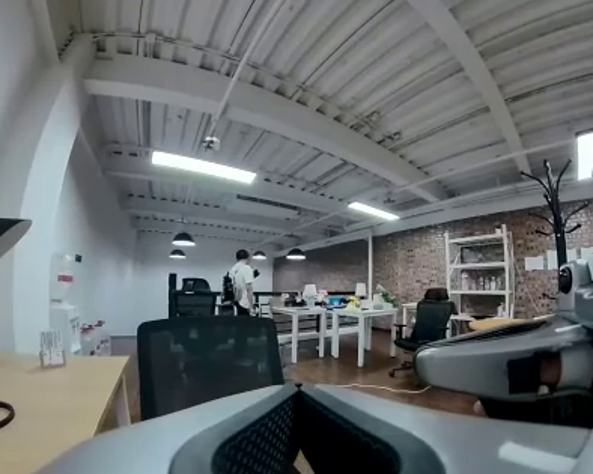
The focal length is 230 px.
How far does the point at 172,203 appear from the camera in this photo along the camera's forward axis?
15.933 ft

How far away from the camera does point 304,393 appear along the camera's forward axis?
0.087 m

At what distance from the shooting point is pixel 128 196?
4.382 meters

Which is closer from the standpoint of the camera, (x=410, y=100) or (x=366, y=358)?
(x=410, y=100)

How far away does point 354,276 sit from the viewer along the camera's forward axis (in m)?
5.940

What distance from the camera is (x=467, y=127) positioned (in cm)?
248.7

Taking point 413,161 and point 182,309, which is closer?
point 182,309

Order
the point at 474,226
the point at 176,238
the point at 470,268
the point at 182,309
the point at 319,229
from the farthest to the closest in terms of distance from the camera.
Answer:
the point at 319,229 → the point at 176,238 → the point at 474,226 → the point at 470,268 → the point at 182,309

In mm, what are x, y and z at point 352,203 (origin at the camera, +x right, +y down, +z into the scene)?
(973, -588, 3935)

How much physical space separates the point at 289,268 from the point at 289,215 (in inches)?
55.12

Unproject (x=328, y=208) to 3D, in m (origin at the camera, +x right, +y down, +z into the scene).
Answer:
(0.747, -0.673, 5.313)

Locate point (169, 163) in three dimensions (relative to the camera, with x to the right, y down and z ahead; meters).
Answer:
(-1.460, -0.899, 2.458)

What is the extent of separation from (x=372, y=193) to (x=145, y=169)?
426.6cm

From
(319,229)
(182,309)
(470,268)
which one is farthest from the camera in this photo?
(319,229)

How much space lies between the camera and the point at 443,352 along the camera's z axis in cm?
10.3

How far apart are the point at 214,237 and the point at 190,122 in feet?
10.685

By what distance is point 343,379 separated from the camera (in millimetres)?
2354

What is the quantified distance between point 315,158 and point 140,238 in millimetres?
4267

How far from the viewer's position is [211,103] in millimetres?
1919

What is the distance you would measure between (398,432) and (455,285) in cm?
469.9

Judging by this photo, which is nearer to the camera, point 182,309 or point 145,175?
point 182,309

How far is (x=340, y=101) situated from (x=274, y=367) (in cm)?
270.4

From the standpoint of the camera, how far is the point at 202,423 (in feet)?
0.197
